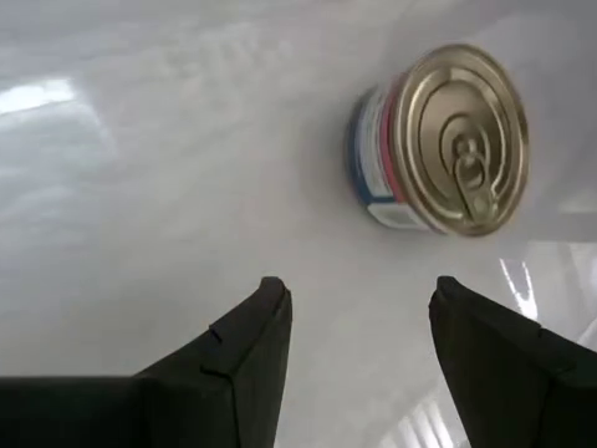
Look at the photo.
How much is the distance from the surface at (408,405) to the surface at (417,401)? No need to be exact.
6 mm.

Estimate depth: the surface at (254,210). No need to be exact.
174 mm.

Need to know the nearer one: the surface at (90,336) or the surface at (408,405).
The surface at (90,336).

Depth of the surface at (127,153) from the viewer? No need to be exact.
151 mm.

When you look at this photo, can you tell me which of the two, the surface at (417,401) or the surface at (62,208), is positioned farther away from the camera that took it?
The surface at (417,401).

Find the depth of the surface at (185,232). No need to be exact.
161 mm.

